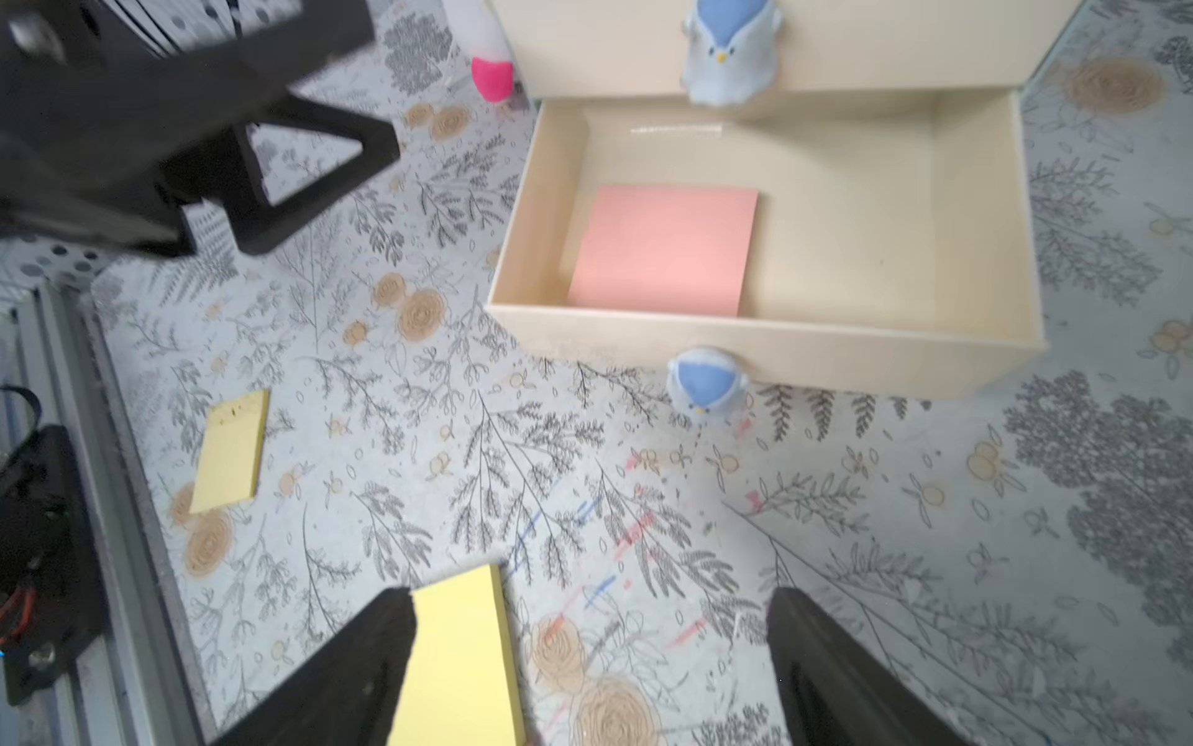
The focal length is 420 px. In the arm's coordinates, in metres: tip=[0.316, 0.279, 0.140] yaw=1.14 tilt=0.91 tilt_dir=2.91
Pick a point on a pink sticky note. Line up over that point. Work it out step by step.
Pink sticky note: pixel (666, 248)
Spot straight below the gripper: (654, 593)
Gap right in the image ~ 0.021 m
Gap up in the image ~ 0.133 m
Image right, in the arm's axes = (cos(yaw), sin(yaw)) = (cos(1.14), sin(1.14)) = (0.418, 0.909)
Image up, in the arm's axes = (-sin(yaw), cos(yaw)) = (-0.909, 0.418)
Move = gap right * image right + gap up * image up = 0.021 * (0.418, 0.909) + 0.133 * (-0.909, 0.418) = (-0.112, 0.075) m
New position = tip + move = (0.316, 0.279) + (-0.112, 0.075) = (0.204, 0.354) m
Distance to move = sqrt((-0.112)**2 + 0.075**2) = 0.135 m
Lined up before moving (within 0.02 m)? 0.135 >= 0.02, so no
